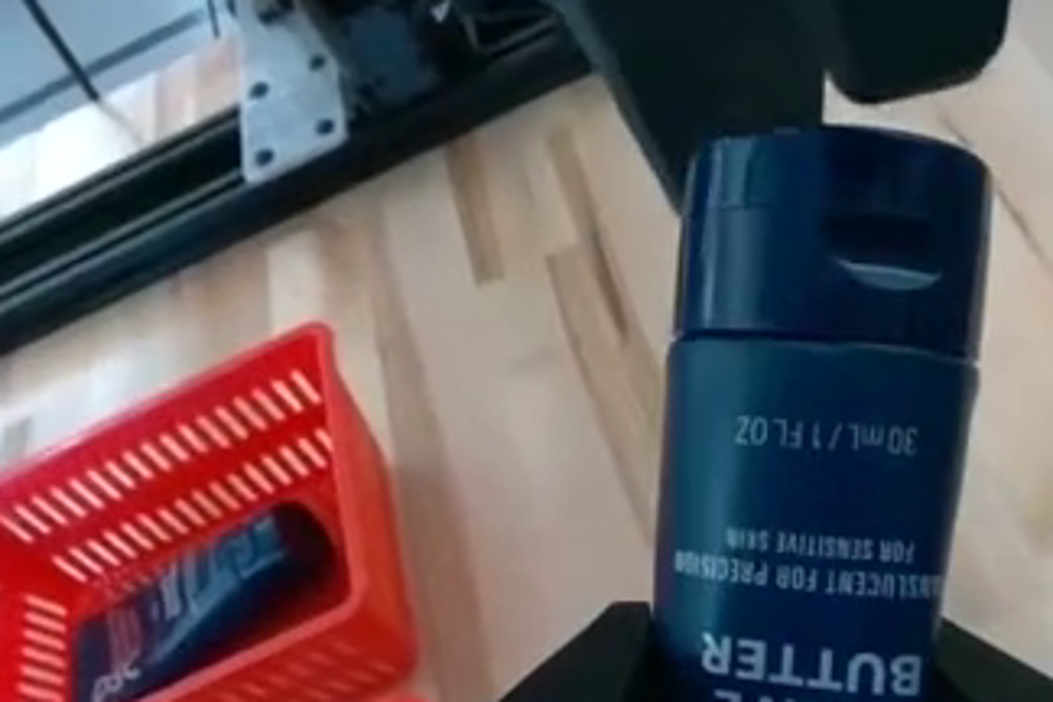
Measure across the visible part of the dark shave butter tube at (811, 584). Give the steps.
Physical span ≈ 2.5 cm
Opposite edges: (654, 581), (940, 587)
Span in the image = √((940 − 654)² + (587 − 581)²) = 286 px
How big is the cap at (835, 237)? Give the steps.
Physical span ≈ 2.6 cm
Opposite edges: (683, 225), (987, 249)
Span in the image = √((987 − 683)² + (249 − 225)²) = 305 px
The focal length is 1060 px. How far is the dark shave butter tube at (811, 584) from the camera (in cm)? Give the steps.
Distance from the camera = focal length × physical span / span in the image = 1060 × 2.5 / 286 = 9.3 cm
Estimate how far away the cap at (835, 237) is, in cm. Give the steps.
Distance from the camera = focal length × physical span / span in the image = 1060 × 2.6 / 305 = 9.0 cm
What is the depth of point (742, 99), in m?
0.14
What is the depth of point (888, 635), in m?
0.09
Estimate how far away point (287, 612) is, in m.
0.34
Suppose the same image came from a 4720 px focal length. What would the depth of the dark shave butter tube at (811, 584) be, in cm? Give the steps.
Distance from the camera = focal length × physical span / span in the image = 4720 × 2.5 / 286 = 41.3 cm
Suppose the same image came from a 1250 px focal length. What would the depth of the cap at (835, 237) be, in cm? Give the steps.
Distance from the camera = focal length × physical span / span in the image = 1250 × 2.6 / 305 = 10.7 cm
